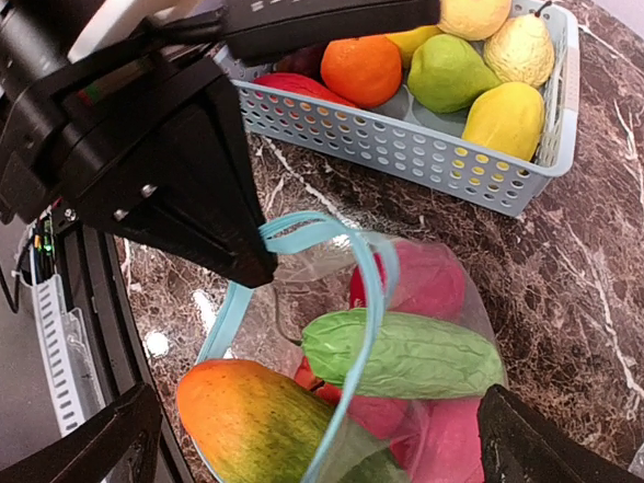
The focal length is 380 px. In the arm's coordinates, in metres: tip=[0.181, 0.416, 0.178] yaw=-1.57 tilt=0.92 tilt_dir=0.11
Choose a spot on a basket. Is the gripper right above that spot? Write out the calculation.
Basket: pixel (407, 142)
Spot straight below the gripper: (339, 406)
Offset right in the image ≈ 0.048 m
Offset up in the image ≈ 0.168 m
Image right, in the arm's axes = (cos(yaw), sin(yaw)) = (cos(-1.57), sin(-1.57)) = (0.001, -1.000)
Image up, in the arm's axes = (-sin(yaw), cos(yaw)) = (1.000, 0.001)
Move = offset right × image right + offset up × image up = 0.048 × (0.001, -1.000) + 0.168 × (1.000, 0.001) = (0.168, -0.048) m
New position = tip + move = (0.181, 0.416) + (0.168, -0.048) = (0.349, 0.368) m
Distance to move = √(0.168² + (-0.048)²) = 0.175 m
Lined up (within 0.02 m)? 0.175 ≥ 0.02, so no
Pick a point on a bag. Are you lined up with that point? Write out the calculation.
Bag: pixel (410, 367)
Spot straight below the gripper: (339, 406)
Offset right in the image ≈ 0.031 m
Offset up in the image ≈ 0.016 m
Image right, in the arm's axes = (cos(yaw), sin(yaw)) = (cos(-1.57), sin(-1.57)) = (0.001, -1.000)
Image up, in the arm's axes = (-sin(yaw), cos(yaw)) = (1.000, 0.001)
Move = offset right × image right + offset up × image up = 0.031 × (0.001, -1.000) + 0.016 × (1.000, 0.001) = (0.016, -0.031) m
New position = tip + move = (0.181, 0.416) + (0.016, -0.031) = (0.197, 0.385) m
Distance to move = √(0.016² + (-0.031)²) = 0.035 m
Lined up (within 0.02 m)? 0.035 ≥ 0.02, so no
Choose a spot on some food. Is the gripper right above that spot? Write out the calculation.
Food: pixel (505, 124)
Spot straight below the gripper: (339, 406)
Offset right in the image ≈ 0.126 m
Offset up in the image ≈ 0.182 m
Image right, in the arm's axes = (cos(yaw), sin(yaw)) = (cos(-1.57), sin(-1.57)) = (0.001, -1.000)
Image up, in the arm's axes = (-sin(yaw), cos(yaw)) = (1.000, 0.001)
Move = offset right × image right + offset up × image up = 0.126 × (0.001, -1.000) + 0.182 × (1.000, 0.001) = (0.182, -0.126) m
New position = tip + move = (0.181, 0.416) + (0.182, -0.126) = (0.363, 0.290) m
Distance to move = √(0.182² + (-0.126)²) = 0.221 m
Lined up (within 0.02 m)? 0.221 ≥ 0.02, so no
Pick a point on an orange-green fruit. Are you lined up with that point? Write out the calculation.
Orange-green fruit: pixel (361, 67)
Spot straight below the gripper: (339, 406)
Offset right in the image ≈ 0.022 m
Offset up in the image ≈ 0.253 m
Image right, in the arm's axes = (cos(yaw), sin(yaw)) = (cos(-1.57), sin(-1.57)) = (0.001, -1.000)
Image up, in the arm's axes = (-sin(yaw), cos(yaw)) = (1.000, 0.001)
Move = offset right × image right + offset up × image up = 0.022 × (0.001, -1.000) + 0.253 × (1.000, 0.001) = (0.253, -0.022) m
New position = tip + move = (0.181, 0.416) + (0.253, -0.022) = (0.434, 0.394) m
Distance to move = √(0.253² + (-0.022)²) = 0.254 m
Lined up (within 0.02 m)? 0.254 ≥ 0.02, so no
